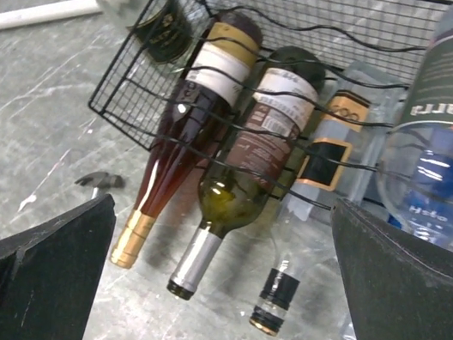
Reading this image like a line of Arabic text, which would you reach first, the black cap located at column 282, row 284 or the gold-foiled bottle located at column 204, row 100?
The black cap.
Seen from the reverse side of a transparent slide of this photo, which side of the gold foil cap located at column 141, row 222 is the black cap located at column 282, row 284 on: right or left?
Left.
For the gold foil cap located at column 141, row 222 to be deleted by the crop, which half of the frame should be trimmed off, left or right?
Left.
